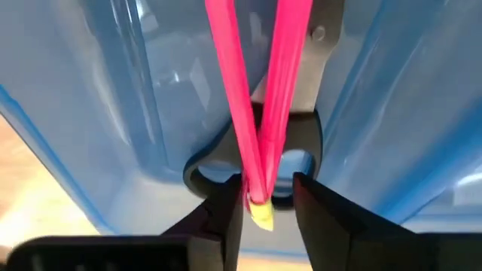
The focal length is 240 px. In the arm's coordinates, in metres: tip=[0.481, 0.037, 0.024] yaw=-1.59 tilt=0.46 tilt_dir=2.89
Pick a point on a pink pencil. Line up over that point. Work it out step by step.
Pink pencil: at (252, 128)
Going straight down, the gripper lands at: (265, 180)
Offset right in the image ~ -0.007 m
Offset up in the image ~ 0.027 m
Image right, in the arm's axes = (cos(yaw), sin(yaw)) = (cos(-1.59), sin(-1.59)) = (-0.019, -1.000)
Image up, in the arm's axes = (-sin(yaw), cos(yaw)) = (1.000, -0.019)
Move = offset right * image right + offset up * image up = -0.007 * (-0.019, -1.000) + 0.027 * (1.000, -0.019) = (0.027, 0.006) m
New position = tip + move = (0.481, 0.037) + (0.027, 0.006) = (0.508, 0.043) m
Length of the move = sqrt(0.027**2 + 0.006**2) = 0.028 m
Lined up to begin with (within 0.02 m)? 0.028 >= 0.02, so no
